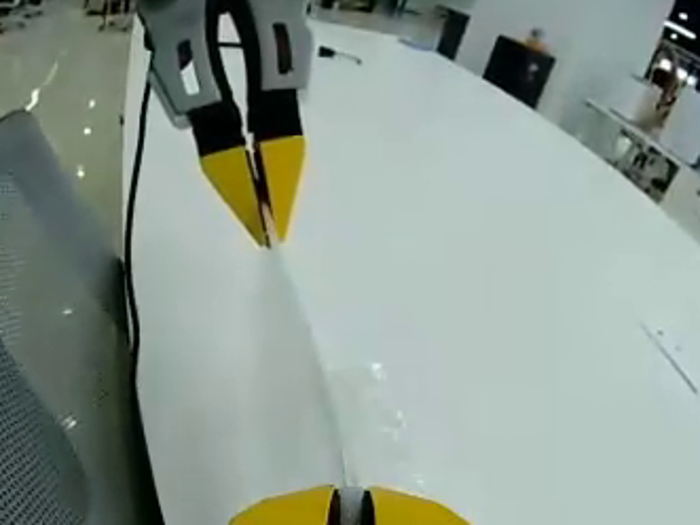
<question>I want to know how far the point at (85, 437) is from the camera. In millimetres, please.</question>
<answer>228 millimetres</answer>
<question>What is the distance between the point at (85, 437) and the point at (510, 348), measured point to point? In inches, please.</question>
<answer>14.4 inches</answer>
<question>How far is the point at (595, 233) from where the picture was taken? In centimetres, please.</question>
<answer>68.5 centimetres</answer>
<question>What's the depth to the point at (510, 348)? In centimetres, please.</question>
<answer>40.5 centimetres</answer>
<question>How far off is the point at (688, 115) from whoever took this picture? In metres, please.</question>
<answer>1.628 metres</answer>
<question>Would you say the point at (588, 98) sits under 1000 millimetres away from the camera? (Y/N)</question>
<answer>N</answer>
